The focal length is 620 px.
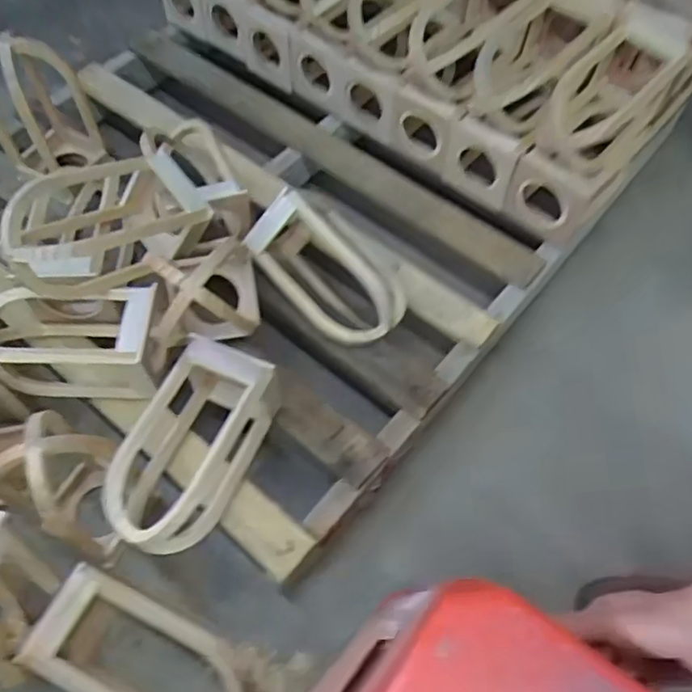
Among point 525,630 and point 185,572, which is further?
point 185,572

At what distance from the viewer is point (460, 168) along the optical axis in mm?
1100

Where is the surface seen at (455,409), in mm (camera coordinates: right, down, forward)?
(172, 99, 975)

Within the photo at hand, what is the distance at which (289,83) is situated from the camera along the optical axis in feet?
4.262

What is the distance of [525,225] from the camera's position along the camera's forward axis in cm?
106.5

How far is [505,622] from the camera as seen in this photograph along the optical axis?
1.315ft

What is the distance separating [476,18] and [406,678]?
1.053 metres

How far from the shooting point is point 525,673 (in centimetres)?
38.8

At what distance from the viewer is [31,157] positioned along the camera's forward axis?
3.648 ft

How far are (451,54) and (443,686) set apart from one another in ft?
2.944

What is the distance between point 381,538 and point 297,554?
0.473 ft

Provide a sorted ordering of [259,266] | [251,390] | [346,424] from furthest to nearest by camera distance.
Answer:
1. [259,266]
2. [346,424]
3. [251,390]

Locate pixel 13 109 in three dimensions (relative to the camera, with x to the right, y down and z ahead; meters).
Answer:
(-0.555, -0.395, 1.038)

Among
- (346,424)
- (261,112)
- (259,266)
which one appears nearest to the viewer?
(346,424)

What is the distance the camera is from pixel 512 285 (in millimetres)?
1033

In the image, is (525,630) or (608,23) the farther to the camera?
(608,23)

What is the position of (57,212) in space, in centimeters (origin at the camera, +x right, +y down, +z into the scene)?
(-54.7, -25.4, 118.1)

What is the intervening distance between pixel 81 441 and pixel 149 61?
98.7 cm

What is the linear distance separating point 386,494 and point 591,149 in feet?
2.101

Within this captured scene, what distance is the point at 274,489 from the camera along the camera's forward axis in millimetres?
1014

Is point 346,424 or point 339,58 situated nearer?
point 346,424

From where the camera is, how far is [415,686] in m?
0.383

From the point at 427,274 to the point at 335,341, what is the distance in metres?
0.210
